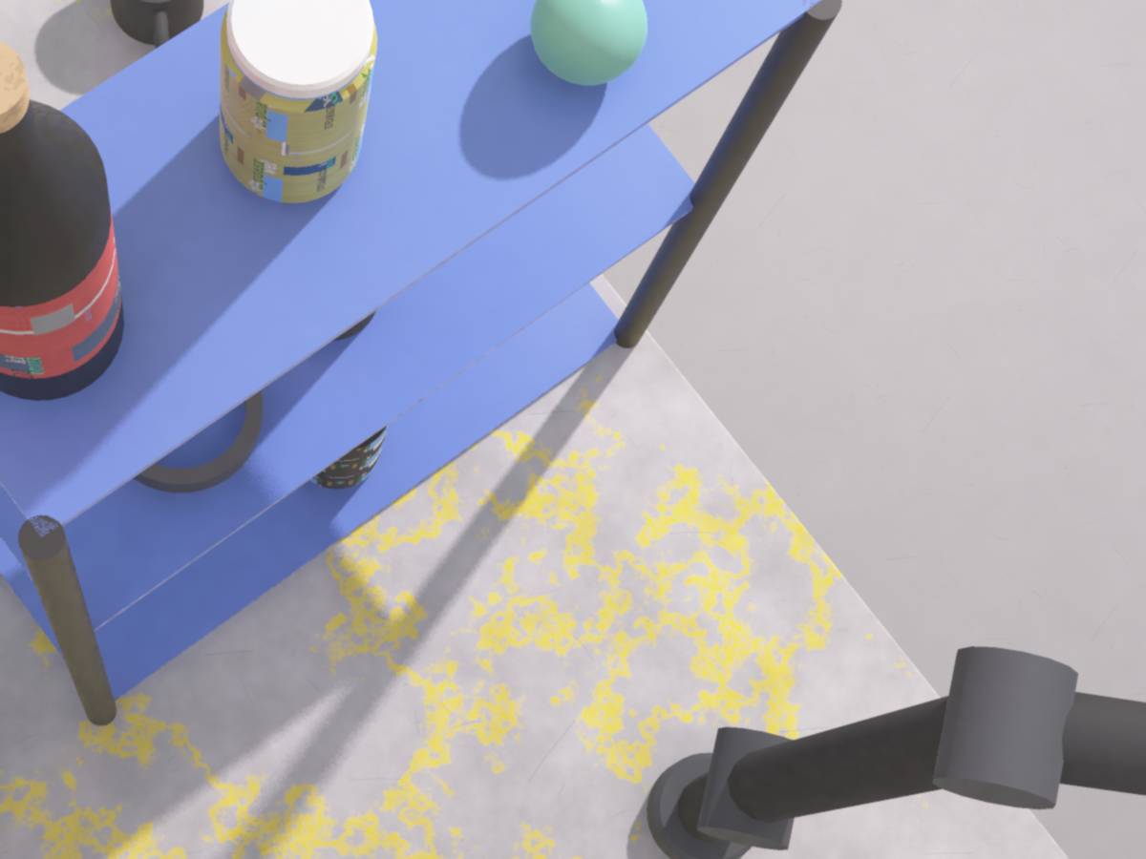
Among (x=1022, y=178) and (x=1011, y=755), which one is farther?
(x=1022, y=178)

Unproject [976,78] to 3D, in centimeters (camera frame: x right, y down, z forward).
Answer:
(42.7, -37.2, 259.2)

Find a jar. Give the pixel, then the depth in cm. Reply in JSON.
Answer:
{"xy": [294, 93], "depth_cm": 103.6}

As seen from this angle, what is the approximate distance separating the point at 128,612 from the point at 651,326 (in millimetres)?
886

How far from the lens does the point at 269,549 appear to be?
5.703 feet

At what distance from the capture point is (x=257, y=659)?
67.90 inches

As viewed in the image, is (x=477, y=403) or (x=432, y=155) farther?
(x=477, y=403)

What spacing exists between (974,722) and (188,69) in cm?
49.1

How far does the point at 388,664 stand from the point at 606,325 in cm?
30.0

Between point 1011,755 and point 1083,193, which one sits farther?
point 1083,193

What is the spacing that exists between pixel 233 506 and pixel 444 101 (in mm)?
346

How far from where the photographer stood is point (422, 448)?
1772 millimetres

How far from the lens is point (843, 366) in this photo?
2.493 metres

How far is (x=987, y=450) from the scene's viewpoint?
2493 millimetres

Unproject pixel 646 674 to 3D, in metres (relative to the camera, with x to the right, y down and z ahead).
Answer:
(0.053, 0.176, 1.762)

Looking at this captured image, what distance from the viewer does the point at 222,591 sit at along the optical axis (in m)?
1.727

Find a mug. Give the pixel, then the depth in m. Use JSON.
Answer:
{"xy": [156, 18], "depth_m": 1.756}

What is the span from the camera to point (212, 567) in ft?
5.674

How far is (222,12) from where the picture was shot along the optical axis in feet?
3.900
